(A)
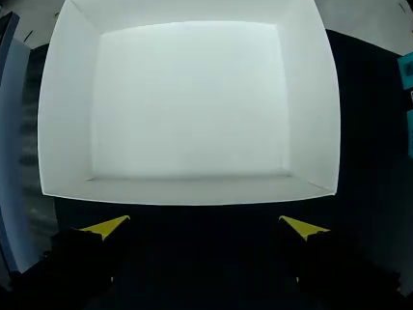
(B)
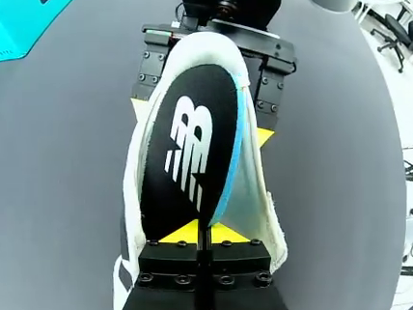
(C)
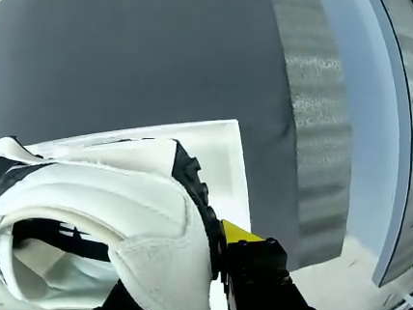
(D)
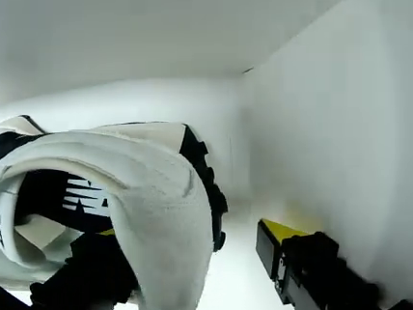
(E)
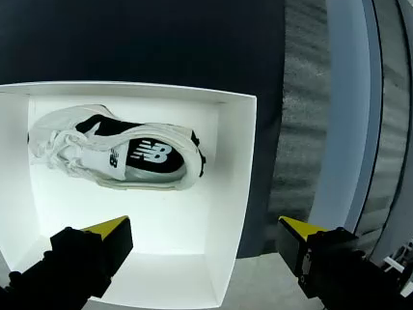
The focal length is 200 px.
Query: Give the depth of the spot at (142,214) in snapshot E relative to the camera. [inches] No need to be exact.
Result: Roughly 14 in
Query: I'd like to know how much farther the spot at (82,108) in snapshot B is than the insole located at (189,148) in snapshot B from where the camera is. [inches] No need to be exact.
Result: Roughly 4 in
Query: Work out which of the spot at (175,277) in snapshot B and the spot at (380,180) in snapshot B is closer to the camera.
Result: The spot at (175,277) in snapshot B
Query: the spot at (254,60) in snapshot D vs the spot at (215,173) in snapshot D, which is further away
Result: The spot at (215,173) in snapshot D
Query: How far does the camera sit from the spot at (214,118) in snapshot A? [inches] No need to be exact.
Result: Roughly 14 in
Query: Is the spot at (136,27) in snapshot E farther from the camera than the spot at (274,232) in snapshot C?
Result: No
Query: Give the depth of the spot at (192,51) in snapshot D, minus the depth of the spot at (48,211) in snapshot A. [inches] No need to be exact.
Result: -10 in
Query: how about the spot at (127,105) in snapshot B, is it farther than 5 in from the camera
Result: Yes
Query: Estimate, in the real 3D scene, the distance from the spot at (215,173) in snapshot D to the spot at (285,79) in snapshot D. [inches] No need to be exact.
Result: Roughly 3 in
